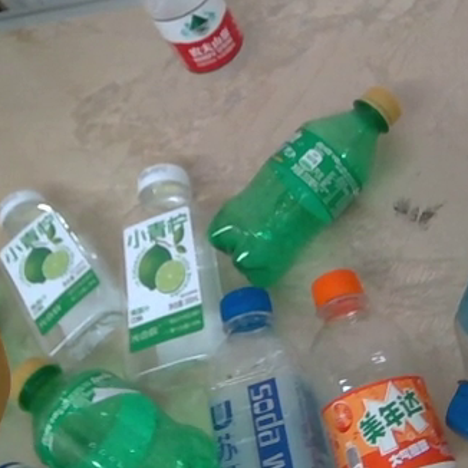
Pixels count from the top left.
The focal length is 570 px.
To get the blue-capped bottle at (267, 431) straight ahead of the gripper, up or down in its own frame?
down
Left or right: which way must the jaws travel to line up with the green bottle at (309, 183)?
right
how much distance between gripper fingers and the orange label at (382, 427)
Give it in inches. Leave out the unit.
8.0
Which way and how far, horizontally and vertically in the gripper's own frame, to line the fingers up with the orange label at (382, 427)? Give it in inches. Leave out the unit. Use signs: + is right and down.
1.7, 6.5
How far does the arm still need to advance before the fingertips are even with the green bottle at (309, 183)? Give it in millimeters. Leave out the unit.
245
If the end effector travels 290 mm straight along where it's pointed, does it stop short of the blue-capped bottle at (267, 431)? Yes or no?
no
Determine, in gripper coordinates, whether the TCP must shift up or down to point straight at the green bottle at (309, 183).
down
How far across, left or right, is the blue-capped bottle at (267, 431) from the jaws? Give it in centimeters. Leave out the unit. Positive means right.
-1.1
